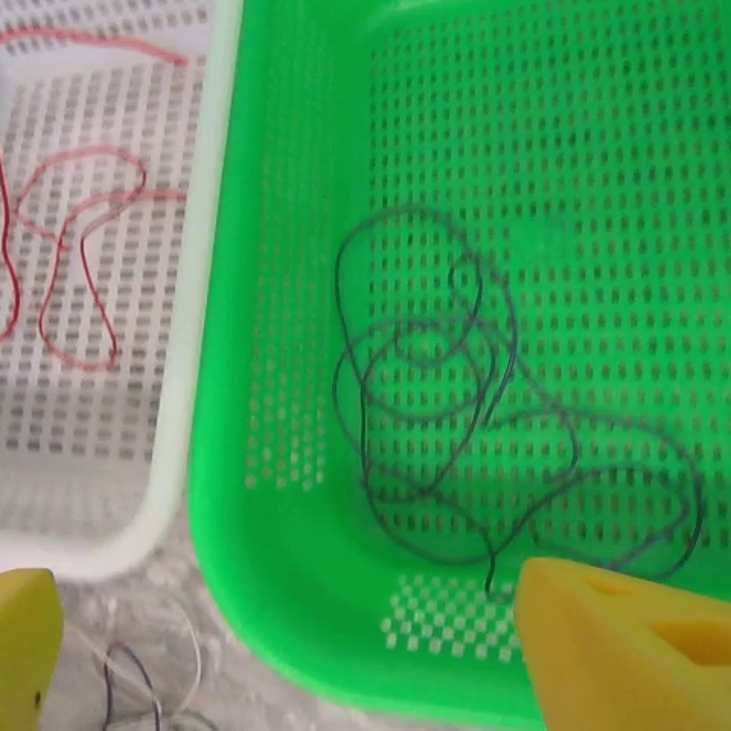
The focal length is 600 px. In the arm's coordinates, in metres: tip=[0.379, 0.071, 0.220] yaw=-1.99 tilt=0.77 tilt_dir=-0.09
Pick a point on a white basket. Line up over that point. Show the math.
White basket: at (37, 463)
Where the gripper would land: (414, 552)
Offset right in the picture ≈ -0.212 m
Offset up in the picture ≈ 0.051 m
Picture right, in the arm's axes = (cos(yaw), sin(yaw)) = (cos(-1.99), sin(-1.99)) = (-0.407, -0.913)
Picture up, in the arm's axes = (-sin(yaw), cos(yaw)) = (0.913, -0.407)
Move = offset right × picture right + offset up × picture up = -0.212 × (-0.407, -0.913) + 0.051 × (0.913, -0.407) = (0.133, 0.173) m
Target = tip + move = (0.379, 0.071) + (0.133, 0.173) = (0.512, 0.244) m
Length of the move = √(0.133² + 0.173²) = 0.218 m
Lined up before moving (within 0.02 m)? 0.218 ≥ 0.02, so no
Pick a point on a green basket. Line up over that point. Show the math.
Green basket: at (580, 137)
Where the gripper would land: (414, 552)
Offset right in the picture ≈ 0.097 m
Offset up in the picture ≈ 0.193 m
Picture right, in the arm's axes = (cos(yaw), sin(yaw)) = (cos(-1.99), sin(-1.99)) = (-0.407, -0.913)
Picture up, in the arm's axes = (-sin(yaw), cos(yaw)) = (0.913, -0.407)
Move = offset right × picture right + offset up × picture up = 0.097 × (-0.407, -0.913) + 0.193 × (0.913, -0.407) = (0.137, -0.167) m
Target = tip + move = (0.379, 0.071) + (0.137, -0.167) = (0.516, -0.096) m
Length of the move = √(0.137² + (-0.167)²) = 0.216 m
Lined up before moving (within 0.02 m)? 0.216 ≥ 0.02, so no
